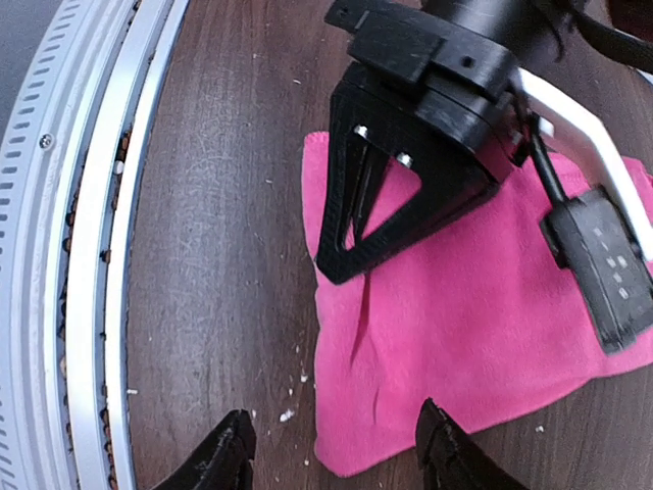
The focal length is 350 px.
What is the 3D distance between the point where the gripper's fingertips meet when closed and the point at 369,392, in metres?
0.062

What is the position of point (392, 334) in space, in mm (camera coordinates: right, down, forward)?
(29, 43, 159)

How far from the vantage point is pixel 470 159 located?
96 millimetres

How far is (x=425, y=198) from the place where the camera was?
0.111 meters

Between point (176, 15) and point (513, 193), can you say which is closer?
point (513, 193)

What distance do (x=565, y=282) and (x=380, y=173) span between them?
0.120 m

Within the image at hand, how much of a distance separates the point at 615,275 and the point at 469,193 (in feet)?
0.179

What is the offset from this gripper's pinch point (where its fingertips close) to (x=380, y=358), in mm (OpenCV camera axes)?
(21, 0, 64)

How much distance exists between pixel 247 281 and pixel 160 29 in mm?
187

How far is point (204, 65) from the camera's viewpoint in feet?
0.614

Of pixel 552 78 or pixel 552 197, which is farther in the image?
pixel 552 78

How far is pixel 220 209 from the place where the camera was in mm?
174

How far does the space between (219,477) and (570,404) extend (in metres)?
0.221

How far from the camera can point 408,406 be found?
5.86 inches

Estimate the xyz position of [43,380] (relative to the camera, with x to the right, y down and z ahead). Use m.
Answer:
(-0.173, 0.082, 0.146)

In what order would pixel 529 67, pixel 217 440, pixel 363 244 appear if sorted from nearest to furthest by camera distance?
pixel 217 440
pixel 529 67
pixel 363 244

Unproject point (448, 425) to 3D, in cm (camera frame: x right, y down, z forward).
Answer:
(3.0, 4.7, 7.7)

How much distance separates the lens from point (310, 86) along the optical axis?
19.0 cm

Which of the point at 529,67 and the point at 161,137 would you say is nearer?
the point at 529,67

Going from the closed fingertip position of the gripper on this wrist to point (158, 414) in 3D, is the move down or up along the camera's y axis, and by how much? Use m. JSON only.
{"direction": "down", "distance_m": 0.037}

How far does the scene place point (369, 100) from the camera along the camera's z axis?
0.381 ft

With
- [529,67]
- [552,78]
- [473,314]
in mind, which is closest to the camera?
[529,67]

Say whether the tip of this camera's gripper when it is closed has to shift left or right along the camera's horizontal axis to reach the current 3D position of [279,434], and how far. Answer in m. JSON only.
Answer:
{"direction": "left", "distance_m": 0.029}

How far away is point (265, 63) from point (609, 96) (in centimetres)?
29.1

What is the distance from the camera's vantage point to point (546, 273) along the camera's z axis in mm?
162

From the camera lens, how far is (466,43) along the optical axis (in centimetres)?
7.3

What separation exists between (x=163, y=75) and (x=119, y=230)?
101 mm
